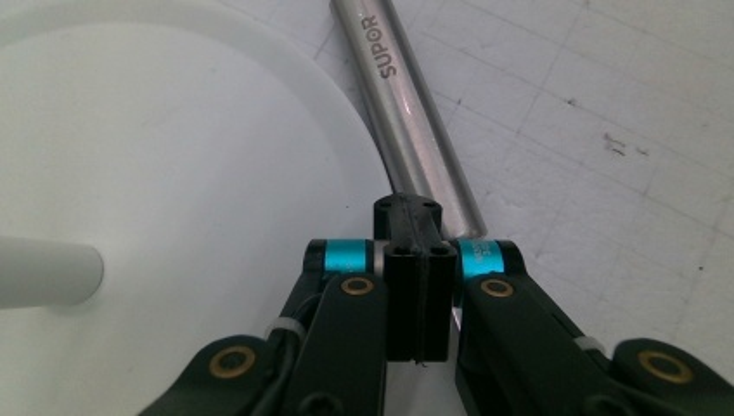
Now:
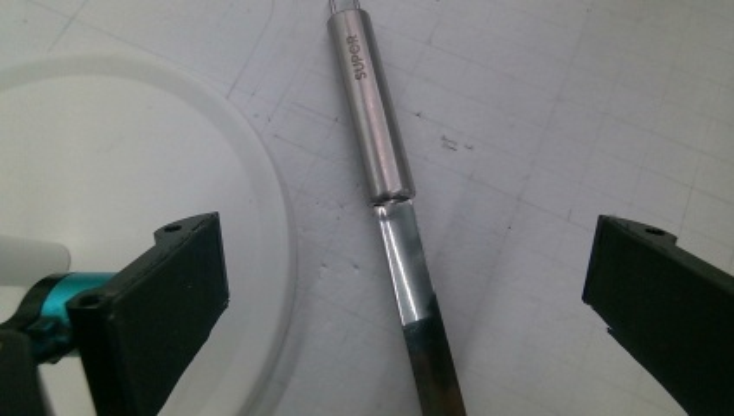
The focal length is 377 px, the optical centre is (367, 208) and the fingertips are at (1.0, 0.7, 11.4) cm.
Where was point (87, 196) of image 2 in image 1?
[129, 184]
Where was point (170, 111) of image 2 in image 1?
[240, 75]
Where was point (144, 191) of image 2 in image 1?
[204, 181]
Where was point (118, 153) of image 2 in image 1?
[171, 128]
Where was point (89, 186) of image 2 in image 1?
[131, 170]
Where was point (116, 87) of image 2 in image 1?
[170, 40]
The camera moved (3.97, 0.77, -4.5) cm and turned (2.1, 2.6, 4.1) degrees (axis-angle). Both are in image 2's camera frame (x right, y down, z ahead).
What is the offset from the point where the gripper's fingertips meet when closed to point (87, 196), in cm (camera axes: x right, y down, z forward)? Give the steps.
Match in image 1: (129, 184)
Lens distortion: small
With the camera's turn undone = (129, 184) rotated by (-2.1, -2.6, -4.1) degrees = (104, 216)
Parallax in y = 216 - 196 = 20 px
Pixels from centre = 216 - 208 = 8 px
Depth = (focal length × move down - pixels from centre × move ahead) / parallax = (377 × 0.77 - 8 × (-4.5)) / 20 = (290.29 - (-36)) / 20 = 326.29 / 20 = 16.3 cm
Right of the camera = (x - centre x) × depth / focal length = (87 - 367) × 16.3 / 377 = -12.1 cm
Down from the camera = (y - centre y) × depth / focal length = (196 - 208) × 16.3 / 377 = -0.5 cm
Offset = (right, down, depth) - fingertips = (-12.1, -0.5, 16.3) - (1.0, 0.7, 11.4) = (-13.1, -1.2, 4.9) cm
Is that point where the fingertips would close? no
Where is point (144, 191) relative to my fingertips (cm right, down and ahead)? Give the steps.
Match in image 1: (204, 181)
Lens distortion: small
With the camera's turn undone = (204, 181) rotated by (-2.1, -2.6, -4.1) degrees = (182, 207)
Parallax in x = 182 - 144 = 38 px
Pixels from centre = 182 - 367 = -185 px
Depth = (focal length × move right - pixels from centre × move ahead) / parallax = (377 × 3.97 - (-185) × (-4.5)) / 38 = (1496.69 - 832.5) / 38 = 664.19 / 38 = 17.5 cm
Right of the camera = (x - centre x) × depth / focal length = (144 - 367) × 17.5 / 377 = -10.4 cm
Down from the camera = (y - centre y) × depth / focal length = (191 - 208) × 17.5 / 377 = -0.8 cm
Offset = (right, down, depth) - fingertips = (-10.4, -0.8, 17.5) - (1.0, 0.7, 11.4) = (-11.4, -1.5, 6.1) cm
Is that point where the fingertips would close? no
